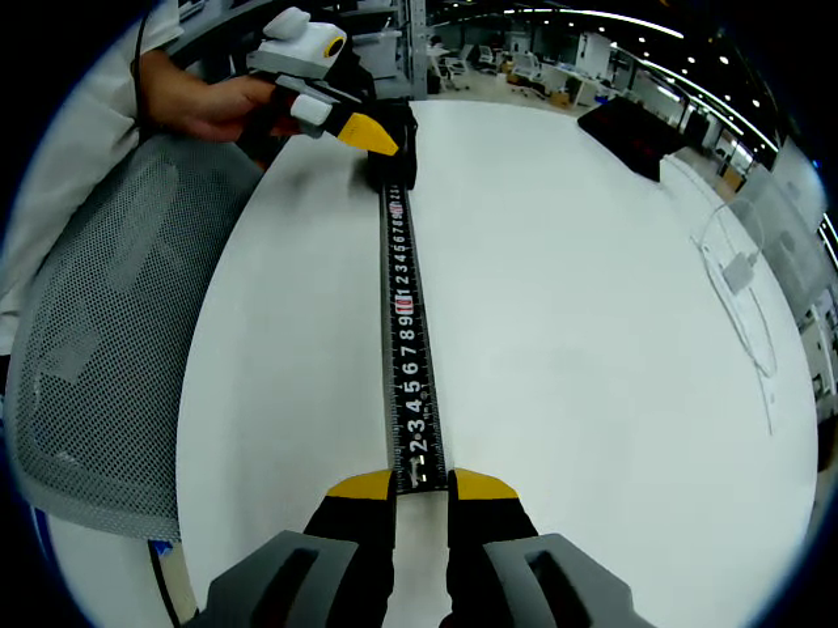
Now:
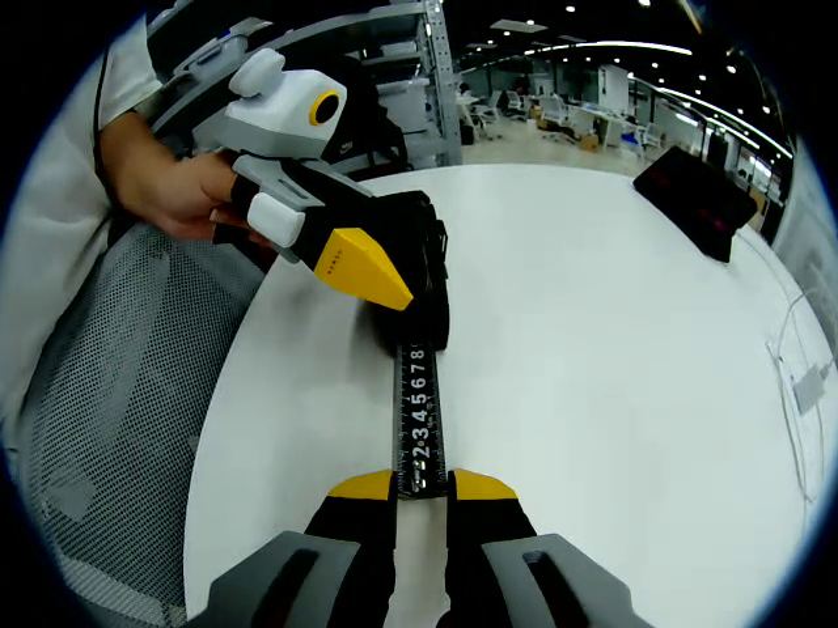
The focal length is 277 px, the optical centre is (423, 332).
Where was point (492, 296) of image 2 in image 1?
[448, 171]
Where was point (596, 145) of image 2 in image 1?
[566, 103]
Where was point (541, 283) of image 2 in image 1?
[484, 166]
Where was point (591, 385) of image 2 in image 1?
[519, 215]
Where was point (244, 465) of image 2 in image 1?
[257, 280]
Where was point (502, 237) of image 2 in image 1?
[456, 142]
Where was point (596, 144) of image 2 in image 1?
[566, 101]
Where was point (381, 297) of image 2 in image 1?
[379, 148]
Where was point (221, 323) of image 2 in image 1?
[228, 208]
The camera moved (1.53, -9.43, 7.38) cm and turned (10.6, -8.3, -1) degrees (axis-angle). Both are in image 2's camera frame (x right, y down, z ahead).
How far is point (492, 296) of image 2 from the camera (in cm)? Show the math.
Match in image 1: (448, 171)
Lens distortion: too large to triangulate
Depth ≈ 20.7 cm
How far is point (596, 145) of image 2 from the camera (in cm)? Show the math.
Match in image 1: (566, 103)
Lens distortion: too large to triangulate
Depth ≈ 249.2 cm
